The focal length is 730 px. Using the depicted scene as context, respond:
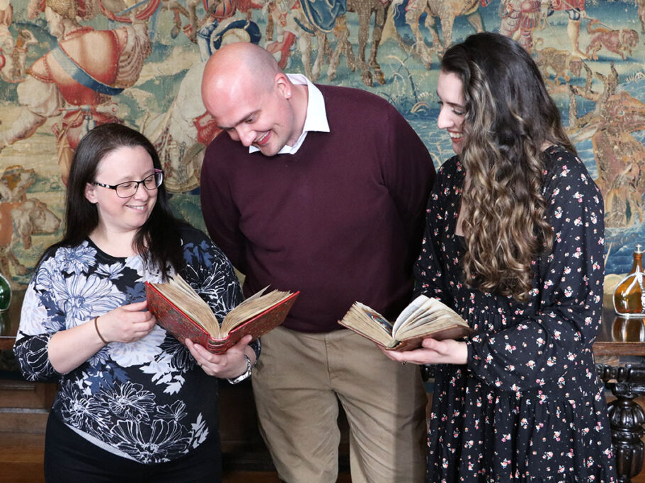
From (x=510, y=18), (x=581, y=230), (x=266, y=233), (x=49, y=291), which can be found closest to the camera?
(x=581, y=230)

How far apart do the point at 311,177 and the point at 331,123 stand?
241mm

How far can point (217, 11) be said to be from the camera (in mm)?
4223

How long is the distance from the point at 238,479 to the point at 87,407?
6.81 feet

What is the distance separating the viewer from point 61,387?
253 cm

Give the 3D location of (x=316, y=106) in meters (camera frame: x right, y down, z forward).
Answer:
(-0.02, -0.54, 2.93)

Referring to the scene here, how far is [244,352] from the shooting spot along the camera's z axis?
8.46ft

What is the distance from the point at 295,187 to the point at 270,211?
145 millimetres

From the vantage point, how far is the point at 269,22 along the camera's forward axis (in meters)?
4.21

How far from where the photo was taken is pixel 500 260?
2.19 metres

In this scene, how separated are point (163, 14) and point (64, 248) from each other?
84.4 inches

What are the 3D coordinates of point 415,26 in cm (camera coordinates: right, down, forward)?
(53, -123, 416)

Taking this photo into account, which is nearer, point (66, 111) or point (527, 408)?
point (527, 408)

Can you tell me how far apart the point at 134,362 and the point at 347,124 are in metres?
1.26

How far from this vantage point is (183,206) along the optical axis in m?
4.40

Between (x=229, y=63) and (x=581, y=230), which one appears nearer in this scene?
(x=581, y=230)

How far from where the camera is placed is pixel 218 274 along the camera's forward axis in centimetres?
263

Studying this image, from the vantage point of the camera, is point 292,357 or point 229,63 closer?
point 229,63

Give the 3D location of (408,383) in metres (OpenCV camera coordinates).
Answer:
(0.37, 0.61, 3.13)

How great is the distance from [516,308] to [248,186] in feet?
4.09

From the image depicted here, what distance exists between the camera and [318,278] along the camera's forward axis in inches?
117

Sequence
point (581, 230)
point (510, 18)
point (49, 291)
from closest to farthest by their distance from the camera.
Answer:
point (581, 230) → point (49, 291) → point (510, 18)

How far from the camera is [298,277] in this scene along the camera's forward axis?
2.99 meters
